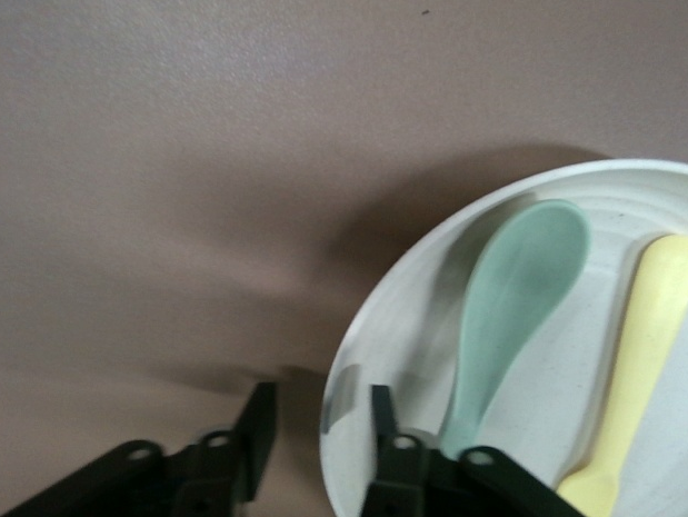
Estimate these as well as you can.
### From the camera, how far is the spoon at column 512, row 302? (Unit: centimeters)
15.6 cm

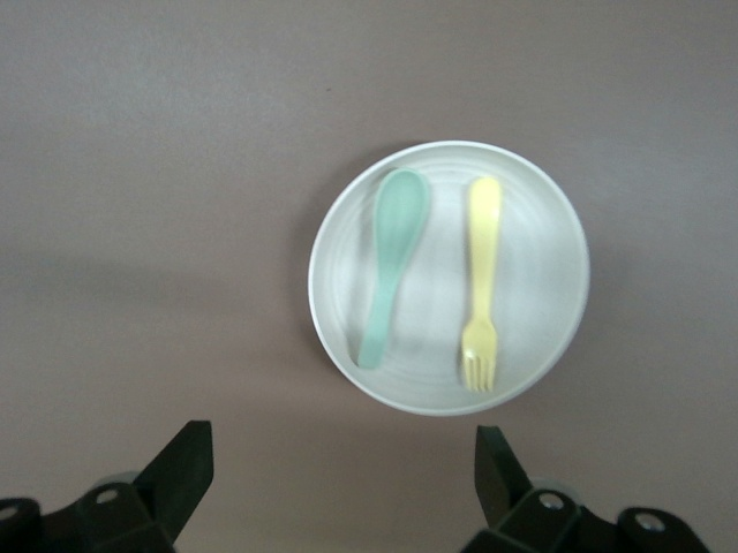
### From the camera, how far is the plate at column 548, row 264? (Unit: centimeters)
33.8 cm

